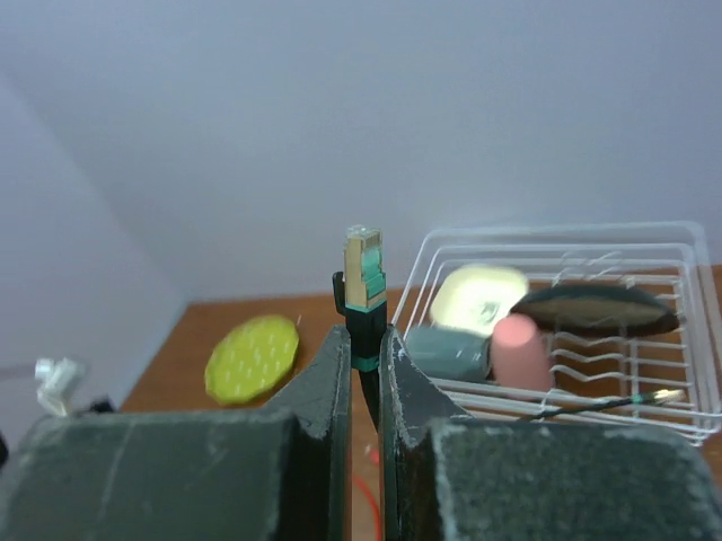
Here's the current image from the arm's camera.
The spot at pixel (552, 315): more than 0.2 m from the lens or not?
Yes
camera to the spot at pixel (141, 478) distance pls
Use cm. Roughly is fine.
3 cm
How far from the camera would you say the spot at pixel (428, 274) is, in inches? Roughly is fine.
32 in
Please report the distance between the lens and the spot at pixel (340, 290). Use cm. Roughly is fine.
14 cm
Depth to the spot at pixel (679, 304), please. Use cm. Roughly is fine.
65 cm
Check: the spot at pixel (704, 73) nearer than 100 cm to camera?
Yes
